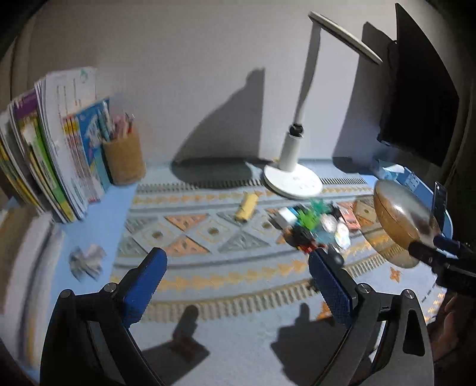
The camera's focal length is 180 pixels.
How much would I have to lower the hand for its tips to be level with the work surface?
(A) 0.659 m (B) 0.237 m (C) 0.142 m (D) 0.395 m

(C)

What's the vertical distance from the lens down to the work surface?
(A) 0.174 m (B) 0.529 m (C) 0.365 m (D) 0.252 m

(D)

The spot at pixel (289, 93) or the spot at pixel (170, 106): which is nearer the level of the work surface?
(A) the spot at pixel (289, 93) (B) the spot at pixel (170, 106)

(B)

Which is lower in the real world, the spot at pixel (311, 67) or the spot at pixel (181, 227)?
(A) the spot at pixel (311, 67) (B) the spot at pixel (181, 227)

(B)

